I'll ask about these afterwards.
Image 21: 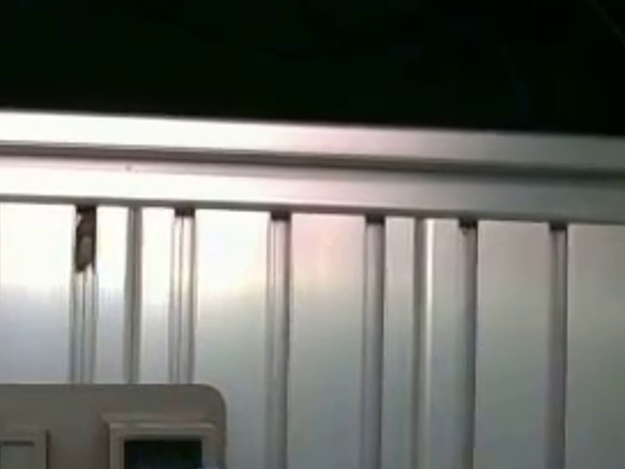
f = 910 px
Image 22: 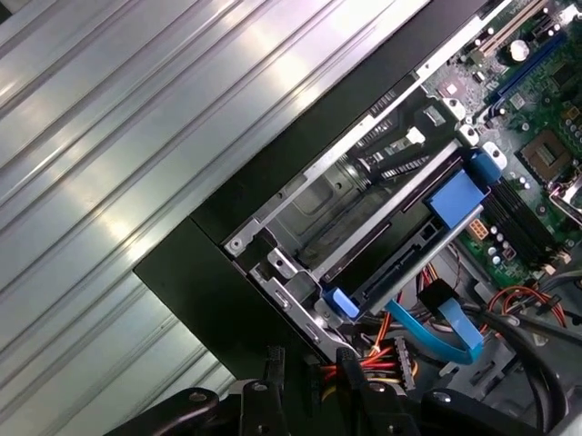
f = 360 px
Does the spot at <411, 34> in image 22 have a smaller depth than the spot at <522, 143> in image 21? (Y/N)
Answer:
Y
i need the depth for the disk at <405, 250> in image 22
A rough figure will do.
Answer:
Roughly 8 in
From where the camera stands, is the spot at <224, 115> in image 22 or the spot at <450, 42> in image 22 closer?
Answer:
The spot at <450, 42> in image 22
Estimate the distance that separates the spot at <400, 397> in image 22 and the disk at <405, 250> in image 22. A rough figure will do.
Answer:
Roughly 4 in
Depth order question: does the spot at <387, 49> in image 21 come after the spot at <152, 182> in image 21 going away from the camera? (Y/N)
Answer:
Y
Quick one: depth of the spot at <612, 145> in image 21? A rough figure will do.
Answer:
Roughly 17 in
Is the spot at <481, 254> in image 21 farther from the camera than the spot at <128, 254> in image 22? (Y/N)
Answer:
Y
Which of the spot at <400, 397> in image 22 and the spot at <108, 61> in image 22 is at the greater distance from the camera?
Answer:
The spot at <108, 61> in image 22
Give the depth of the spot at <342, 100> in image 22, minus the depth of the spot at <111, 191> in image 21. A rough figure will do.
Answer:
-8 in
